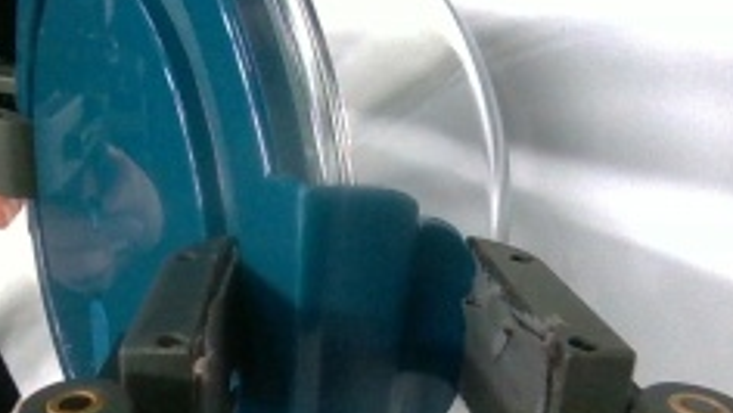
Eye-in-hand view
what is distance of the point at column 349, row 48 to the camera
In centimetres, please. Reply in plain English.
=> The point at column 349, row 48 appears at a camera distance of 25.8cm.
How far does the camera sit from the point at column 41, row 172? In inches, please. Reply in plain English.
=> The point at column 41, row 172 appears at a camera distance of 7.3in.
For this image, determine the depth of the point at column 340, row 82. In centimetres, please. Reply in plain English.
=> Relative to the camera, the point at column 340, row 82 sits at a depth of 25.3cm.
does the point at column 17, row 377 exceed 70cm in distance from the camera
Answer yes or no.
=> no
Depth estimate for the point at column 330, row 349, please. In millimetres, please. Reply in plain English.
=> From the viewpoint of this photo, the point at column 330, row 349 is 82mm away.
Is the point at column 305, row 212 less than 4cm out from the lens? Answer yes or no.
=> no
